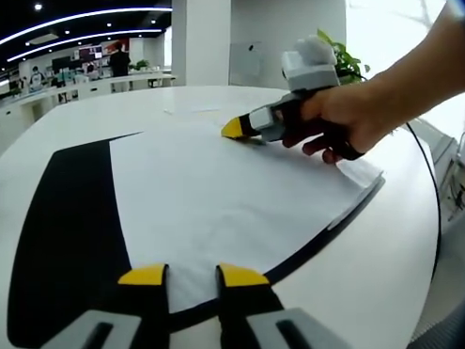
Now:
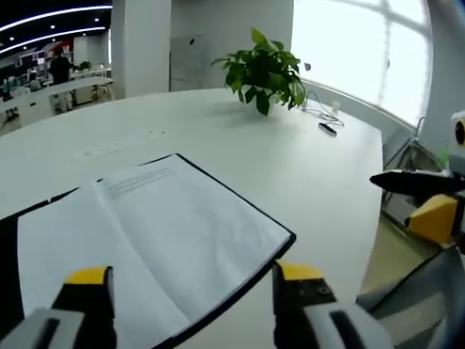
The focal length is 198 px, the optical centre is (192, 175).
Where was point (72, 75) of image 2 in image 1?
[129, 72]
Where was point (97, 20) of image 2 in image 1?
[153, 22]
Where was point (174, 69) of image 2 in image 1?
[232, 74]
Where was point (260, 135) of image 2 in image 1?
hidden
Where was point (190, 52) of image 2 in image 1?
[248, 58]
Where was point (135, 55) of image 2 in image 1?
[196, 55]
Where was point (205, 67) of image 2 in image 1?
[263, 74]
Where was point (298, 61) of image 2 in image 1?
[358, 62]
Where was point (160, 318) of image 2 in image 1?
[310, 210]
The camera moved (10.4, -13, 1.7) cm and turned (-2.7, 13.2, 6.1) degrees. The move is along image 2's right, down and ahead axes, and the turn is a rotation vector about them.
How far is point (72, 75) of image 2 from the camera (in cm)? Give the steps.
Match in image 1: (129, 72)
Lens distortion: too large to triangulate
Estimated depth ≈ 351.8 cm
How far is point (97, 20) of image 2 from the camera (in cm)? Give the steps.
Match in image 1: (153, 22)
Lens distortion: too large to triangulate
Estimated depth ≈ 417.7 cm
